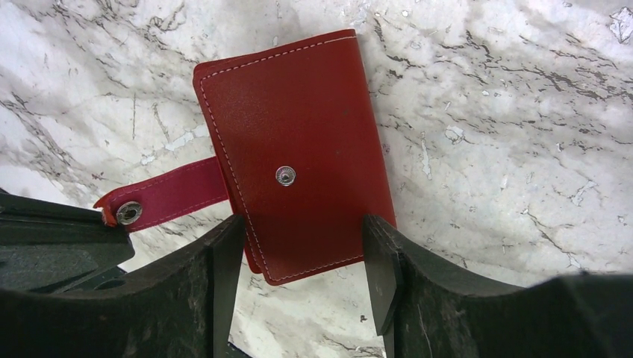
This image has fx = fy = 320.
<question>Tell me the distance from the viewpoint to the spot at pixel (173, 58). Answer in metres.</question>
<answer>0.189</answer>
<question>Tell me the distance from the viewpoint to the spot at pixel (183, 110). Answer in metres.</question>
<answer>0.198</answer>
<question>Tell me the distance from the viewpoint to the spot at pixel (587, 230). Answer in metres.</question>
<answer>0.141</answer>
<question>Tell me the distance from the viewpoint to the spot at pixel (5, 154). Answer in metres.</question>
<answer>0.280</answer>
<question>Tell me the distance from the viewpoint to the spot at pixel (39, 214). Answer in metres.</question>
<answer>0.098</answer>
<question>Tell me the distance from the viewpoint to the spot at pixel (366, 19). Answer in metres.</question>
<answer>0.146</answer>
